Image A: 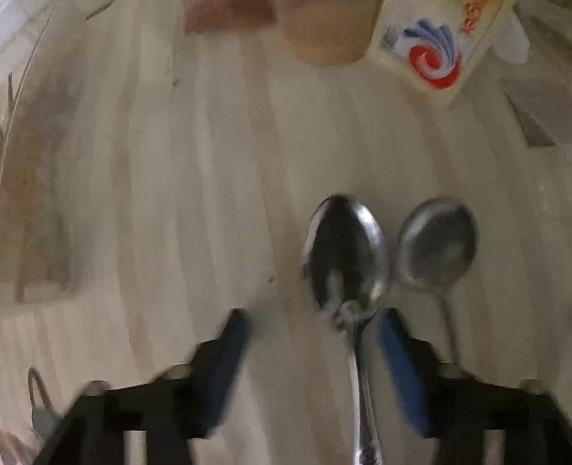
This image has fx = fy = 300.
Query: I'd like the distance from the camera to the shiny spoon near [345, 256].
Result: ~112 mm
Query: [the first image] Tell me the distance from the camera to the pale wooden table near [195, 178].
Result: ~143 mm
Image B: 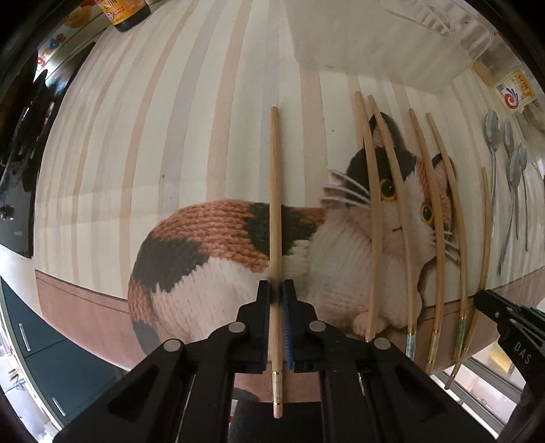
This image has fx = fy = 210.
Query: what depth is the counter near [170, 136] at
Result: ~132 mm
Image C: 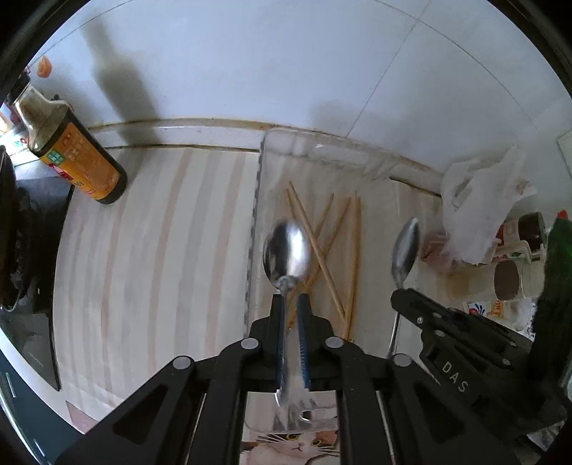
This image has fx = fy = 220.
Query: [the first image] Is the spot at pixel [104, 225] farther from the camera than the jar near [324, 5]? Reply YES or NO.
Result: YES
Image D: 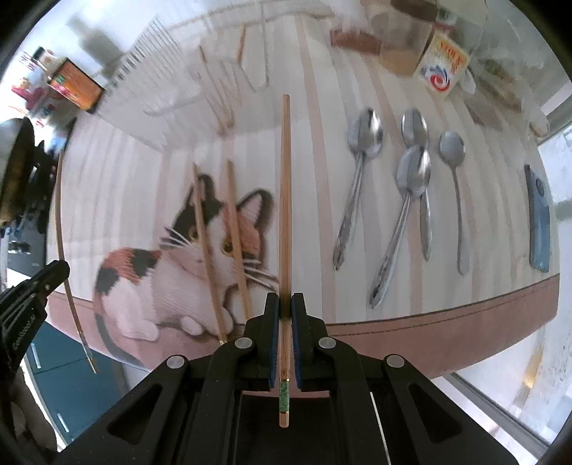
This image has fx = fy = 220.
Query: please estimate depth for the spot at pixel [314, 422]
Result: ~178 mm
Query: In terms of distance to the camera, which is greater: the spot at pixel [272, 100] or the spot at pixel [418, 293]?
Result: The spot at pixel [272, 100]
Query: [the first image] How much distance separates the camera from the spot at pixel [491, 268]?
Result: ~119 mm
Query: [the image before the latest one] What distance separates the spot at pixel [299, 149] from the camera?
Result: ~273 mm
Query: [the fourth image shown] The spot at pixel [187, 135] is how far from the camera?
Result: ~211 mm
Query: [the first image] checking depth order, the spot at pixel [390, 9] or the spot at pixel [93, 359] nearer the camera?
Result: The spot at pixel [390, 9]
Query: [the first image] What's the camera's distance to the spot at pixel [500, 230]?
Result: ~121 mm
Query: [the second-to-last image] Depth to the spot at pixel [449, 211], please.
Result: ~232 mm
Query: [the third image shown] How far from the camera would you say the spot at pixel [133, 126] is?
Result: ~227 mm
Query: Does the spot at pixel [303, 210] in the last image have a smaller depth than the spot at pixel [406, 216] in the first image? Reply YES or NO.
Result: NO
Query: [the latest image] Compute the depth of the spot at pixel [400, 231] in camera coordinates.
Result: ~185 mm
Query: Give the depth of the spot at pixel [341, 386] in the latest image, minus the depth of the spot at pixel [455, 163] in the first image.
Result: -74 mm
